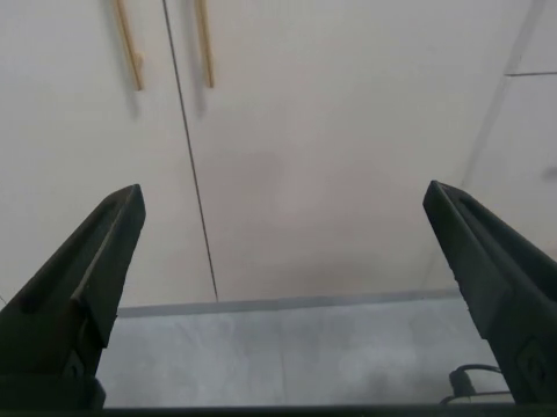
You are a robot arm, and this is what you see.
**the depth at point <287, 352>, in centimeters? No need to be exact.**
78

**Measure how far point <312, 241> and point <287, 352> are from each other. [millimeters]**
282

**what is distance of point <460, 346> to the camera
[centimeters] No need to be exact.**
79

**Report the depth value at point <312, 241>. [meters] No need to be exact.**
0.64

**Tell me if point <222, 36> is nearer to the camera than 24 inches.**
yes

